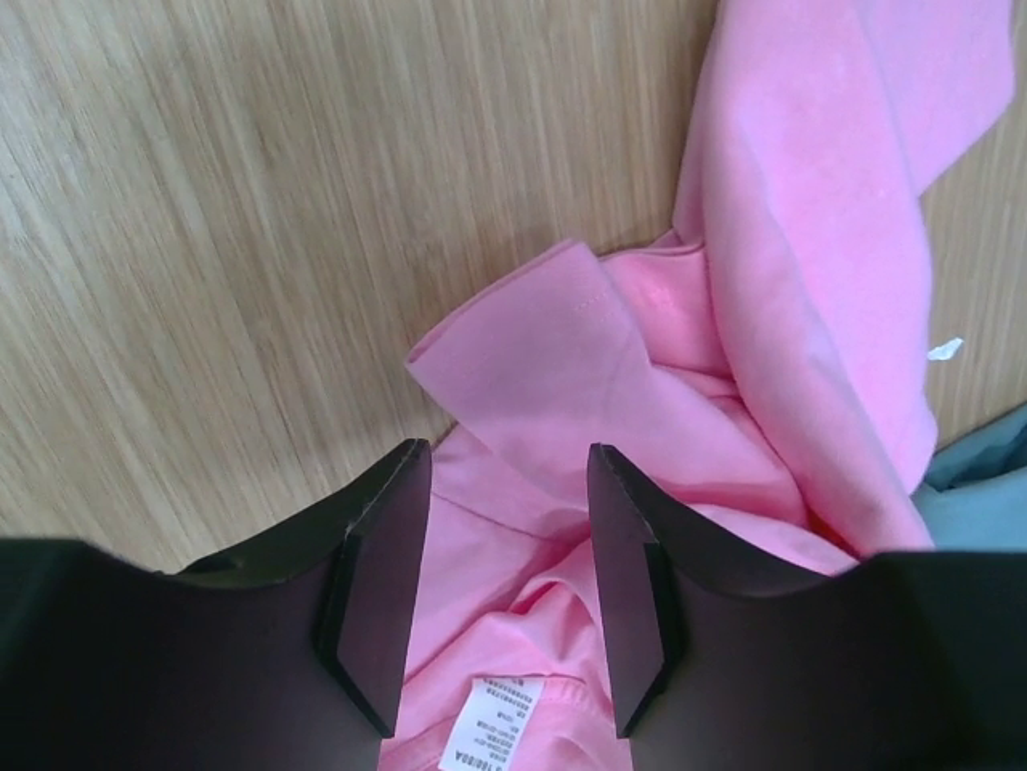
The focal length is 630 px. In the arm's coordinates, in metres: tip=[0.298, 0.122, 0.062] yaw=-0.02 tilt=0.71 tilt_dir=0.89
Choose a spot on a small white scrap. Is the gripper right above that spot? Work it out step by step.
Small white scrap: pixel (942, 352)
Where the gripper would land: (444, 409)
Gap right in the picture ≈ 0.273 m
Gap up in the picture ≈ -0.021 m (as if seen from straight overhead; perspective puts the point's pixel above the landing spot)
Picture right, in the arm's axes = (cos(yaw), sin(yaw)) = (cos(-0.02), sin(-0.02)) = (1.000, -0.020)
Picture up, in the arm's axes = (-sin(yaw), cos(yaw)) = (0.020, 1.000)
Move = gap right × picture right + gap up × picture up = 0.273 × (1.000, -0.020) + (-0.021) × (0.020, 1.000) = (0.273, -0.026) m
Goal = tip + move = (0.298, 0.122) + (0.273, -0.026) = (0.571, 0.096) m
Length of the move = √(0.273² + (-0.026)²) = 0.274 m
Lined up (within 0.02 m)? 0.274 ≥ 0.02, so no
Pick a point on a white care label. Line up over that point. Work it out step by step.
White care label: pixel (498, 710)
Where the gripper would land: (444, 409)
Gap right in the picture ≈ 0.018 m
Gap up in the picture ≈ -0.123 m
Picture right, in the arm's axes = (cos(yaw), sin(yaw)) = (cos(-0.02), sin(-0.02)) = (1.000, -0.020)
Picture up, in the arm's axes = (-sin(yaw), cos(yaw)) = (0.020, 1.000)
Move = gap right × picture right + gap up × picture up = 0.018 × (1.000, -0.020) + (-0.123) × (0.020, 1.000) = (0.016, -0.123) m
Goal = tip + move = (0.298, 0.122) + (0.016, -0.123) = (0.314, -0.001) m
Length of the move = √(0.016² + (-0.123)²) = 0.124 m
Lined up before the move (within 0.02 m)? 0.124 ≥ 0.02, so no
